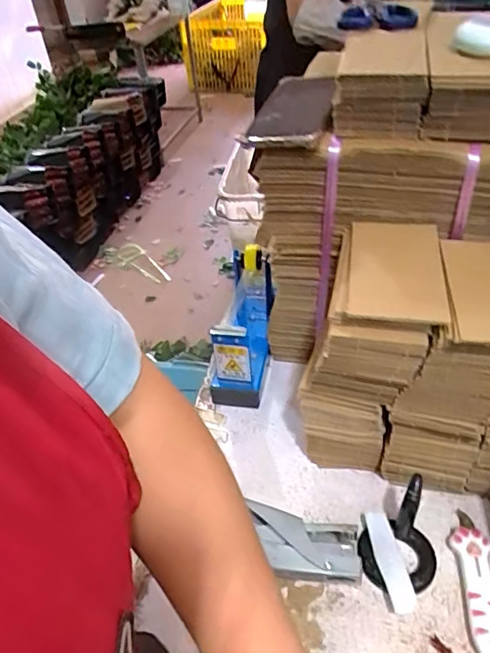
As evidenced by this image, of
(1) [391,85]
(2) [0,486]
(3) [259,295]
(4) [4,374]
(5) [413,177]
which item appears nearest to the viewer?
(2) [0,486]

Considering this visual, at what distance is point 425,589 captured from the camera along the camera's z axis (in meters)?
0.439

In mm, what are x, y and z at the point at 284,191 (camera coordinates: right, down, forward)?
(40, -137, 503)

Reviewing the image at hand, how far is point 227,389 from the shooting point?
1.977 feet

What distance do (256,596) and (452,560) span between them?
0.846 ft

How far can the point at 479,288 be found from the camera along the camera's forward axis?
0.394 meters

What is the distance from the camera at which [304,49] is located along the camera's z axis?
45.99 inches

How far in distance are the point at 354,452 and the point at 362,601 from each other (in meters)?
0.136

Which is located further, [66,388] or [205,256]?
[205,256]

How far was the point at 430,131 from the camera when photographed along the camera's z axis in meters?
0.440

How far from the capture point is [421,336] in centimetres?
39.5

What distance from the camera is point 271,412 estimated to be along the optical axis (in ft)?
1.977

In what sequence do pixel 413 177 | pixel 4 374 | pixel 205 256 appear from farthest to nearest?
pixel 205 256 → pixel 413 177 → pixel 4 374

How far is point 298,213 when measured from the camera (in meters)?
0.515

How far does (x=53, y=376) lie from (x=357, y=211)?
1.227 feet

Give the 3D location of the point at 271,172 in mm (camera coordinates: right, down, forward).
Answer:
(27, -153, 495)

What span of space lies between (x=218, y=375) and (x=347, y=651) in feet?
0.992

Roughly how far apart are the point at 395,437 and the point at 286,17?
3.322ft

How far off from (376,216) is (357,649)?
38.9cm

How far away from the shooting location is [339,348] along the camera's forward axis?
0.416 m

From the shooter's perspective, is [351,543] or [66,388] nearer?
[66,388]

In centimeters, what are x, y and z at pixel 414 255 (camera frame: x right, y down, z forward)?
(14.7, -6.1, 43.1)

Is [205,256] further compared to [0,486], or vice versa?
[205,256]
